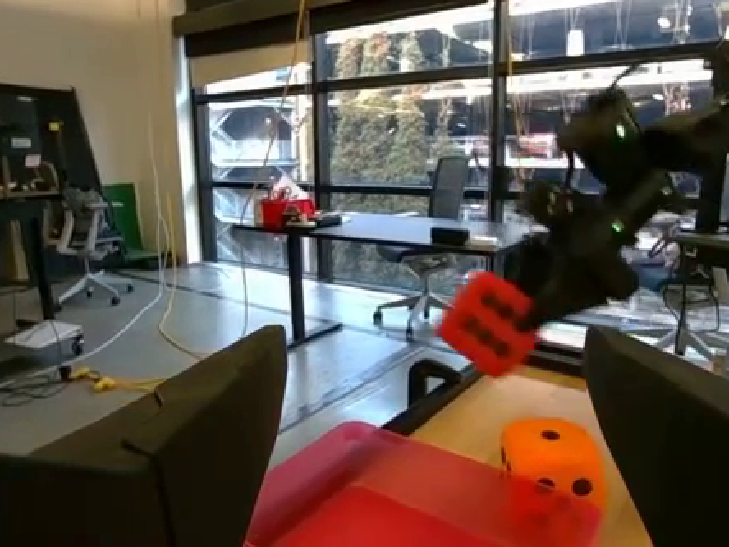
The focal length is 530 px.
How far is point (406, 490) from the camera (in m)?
0.50
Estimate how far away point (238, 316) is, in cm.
394.1
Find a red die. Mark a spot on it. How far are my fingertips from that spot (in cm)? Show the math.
Where the fingertips would meet: at (430, 350), depth ≈ 11.0 cm
Red die: at (480, 332), depth ≈ 50.3 cm
Ahead = object depth - fingertip depth = 50.3 - 11.0 = 39.3 cm
Right of the fingertips ≈ 8.3 cm
Down from the fingertips ≈ 5.2 cm
Total distance = sqrt(ahead^2 + right^2 + down^2) = sqrt(39.3^2 + 8.3^2 + 5.2^2) = 40.5 cm
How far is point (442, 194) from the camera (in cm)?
371.8
